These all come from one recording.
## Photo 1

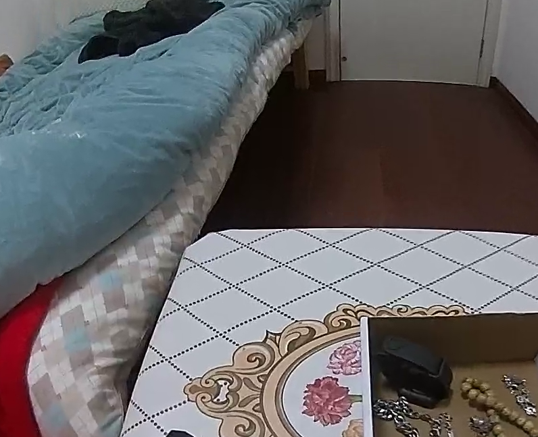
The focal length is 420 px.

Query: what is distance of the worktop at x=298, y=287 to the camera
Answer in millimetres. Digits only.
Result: 456
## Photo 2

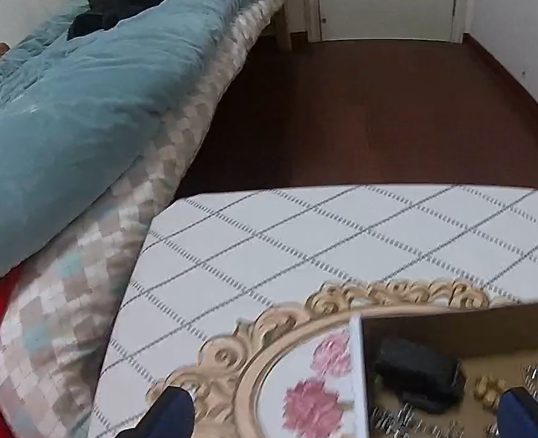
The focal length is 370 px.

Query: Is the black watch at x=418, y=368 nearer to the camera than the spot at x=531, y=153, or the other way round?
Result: black watch at x=418, y=368
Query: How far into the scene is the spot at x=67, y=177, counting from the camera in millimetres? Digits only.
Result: 379
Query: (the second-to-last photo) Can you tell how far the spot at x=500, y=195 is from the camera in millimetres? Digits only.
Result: 1283
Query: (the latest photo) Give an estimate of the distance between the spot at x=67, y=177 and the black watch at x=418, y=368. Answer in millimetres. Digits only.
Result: 397
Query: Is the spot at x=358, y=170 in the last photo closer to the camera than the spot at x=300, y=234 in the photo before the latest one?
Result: no
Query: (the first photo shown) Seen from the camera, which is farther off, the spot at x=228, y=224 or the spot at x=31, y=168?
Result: spot at x=228, y=224
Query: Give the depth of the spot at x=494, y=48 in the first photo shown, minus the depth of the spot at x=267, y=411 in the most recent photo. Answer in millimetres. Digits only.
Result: 1740
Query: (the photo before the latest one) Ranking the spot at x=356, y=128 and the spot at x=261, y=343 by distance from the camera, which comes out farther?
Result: spot at x=356, y=128
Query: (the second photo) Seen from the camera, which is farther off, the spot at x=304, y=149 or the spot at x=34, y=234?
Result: spot at x=304, y=149
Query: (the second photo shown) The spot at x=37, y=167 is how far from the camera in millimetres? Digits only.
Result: 351
